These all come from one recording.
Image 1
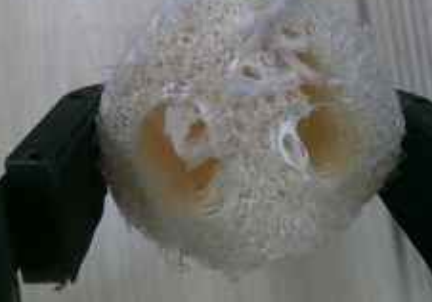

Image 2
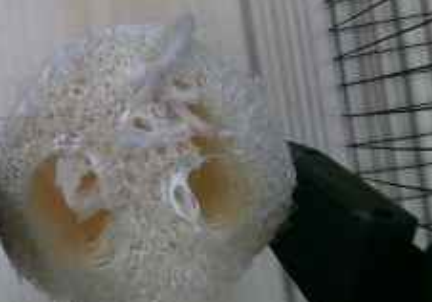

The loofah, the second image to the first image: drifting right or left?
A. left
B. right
B
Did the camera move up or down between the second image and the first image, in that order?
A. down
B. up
A
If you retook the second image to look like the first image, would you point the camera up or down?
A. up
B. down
B
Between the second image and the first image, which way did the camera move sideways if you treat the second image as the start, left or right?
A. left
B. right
A
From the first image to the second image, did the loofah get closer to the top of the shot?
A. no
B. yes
A
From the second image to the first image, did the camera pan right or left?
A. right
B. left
B
